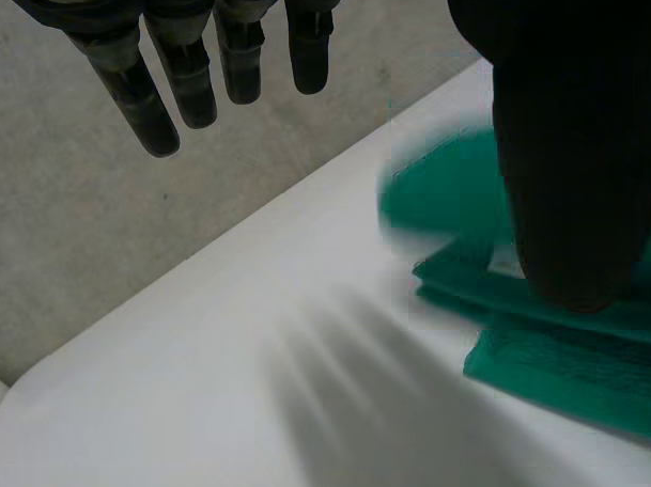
What's the depth to the surface at 280,412? Answer in m. Tell me briefly. It's about 0.282 m away.
which is deeper the surface at 62,241 or the surface at 37,401
Tell me briefly. Farther: the surface at 62,241
The surface at 22,202 and the surface at 221,405: which of them is farther from the lens? Tell me briefly. Farther: the surface at 22,202
For the log: distance between the surface at 221,405 and the surface at 22,202? Answer in m. Tell me briefly. Somewhere around 0.474 m.
What's the camera's distance to the surface at 87,249? Answer in m. Tell me briefly. Roughly 0.628 m.
What depth would a depth sensor at the camera report for the surface at 6,331? Answer in m. Tell me briefly. It's roughly 0.616 m from the lens.
Please estimate how far the surface at 6,331 lies from the surface at 62,241. Answer in m. Tell me briefly. Somewhere around 0.159 m.
